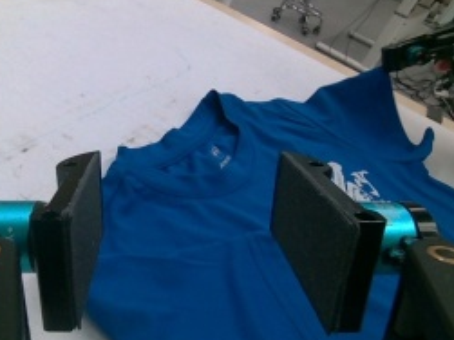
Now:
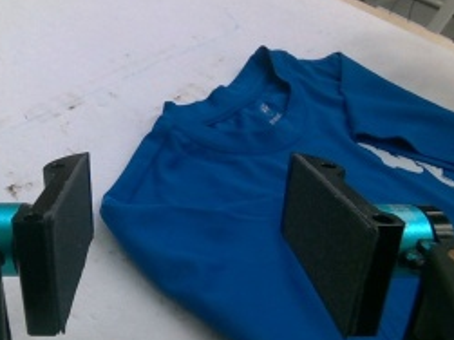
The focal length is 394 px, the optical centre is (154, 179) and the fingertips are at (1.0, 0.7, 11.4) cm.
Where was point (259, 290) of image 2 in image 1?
[209, 337]
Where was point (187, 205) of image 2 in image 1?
[140, 252]
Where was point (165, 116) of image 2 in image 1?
[118, 161]
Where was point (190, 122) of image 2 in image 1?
[143, 166]
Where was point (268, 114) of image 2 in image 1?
[218, 157]
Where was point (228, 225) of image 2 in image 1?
[180, 272]
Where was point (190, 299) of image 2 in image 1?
out of view
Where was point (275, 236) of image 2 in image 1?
[225, 280]
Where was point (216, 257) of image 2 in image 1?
[168, 306]
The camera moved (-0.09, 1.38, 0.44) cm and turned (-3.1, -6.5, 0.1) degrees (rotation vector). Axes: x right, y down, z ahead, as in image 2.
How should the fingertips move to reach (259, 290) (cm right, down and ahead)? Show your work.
Match in image 1: (209, 337)
Lens distortion: small
Without the rotation = (209, 337) rotated by (3.1, 6.5, -0.1) degrees = (254, 316)
Parallax in y = 316 − 290 = 26 px
Pixels from centre = 316 − 179 = 137 px
Depth = (focal length × move down − pixels from centre × move ahead) / parallax = (394 × 1.38 − 137 × 0.44) / 26 = (543.72 − 60.28) / 26 = 483.44 / 26 = 18.6 cm
Right of the camera = (x − centre x) × depth / focal length = (259 − 154) × 18.6 / 394 = 5.0 cm
Down from the camera = (y − centre y) × depth / focal length = (290 − 179) × 18.6 / 394 = 5.2 cm
Offset = (right, down, depth) − fingertips = (5.0, 5.2, 18.6) − (1.0, 0.7, 11.4) = (4.0, 4.5, 7.2) cm
Between the fingers? no
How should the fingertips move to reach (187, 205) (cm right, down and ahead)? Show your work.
Match in image 1: (140, 252)
Lens distortion: small
Without the rotation = (140, 252) rotated by (3.1, 6.5, -0.1) degrees = (185, 230)
Parallax in y = 230 − 205 = 25 px
Pixels from centre = 230 − 179 = 51 px
Depth = (focal length × move down − pixels from centre × move ahead) / parallax = (394 × 1.38 − 51 × 0.44) / 25 = (543.72 − 22.44) / 25 = 521.28 / 25 = 20.9 cm
Right of the camera = (x − centre x) × depth / focal length = (187 − 154) × 20.9 / 394 = 1.8 cm
Down from the camera = (y − centre y) × depth / focal length = (205 − 179) × 20.9 / 394 = 1.4 cm
Offset = (right, down, depth) − fingertips = (1.8, 1.4, 20.9) − (1.0, 0.7, 11.4) = (0.8, 0.7, 9.5) cm
Between the fingers? no
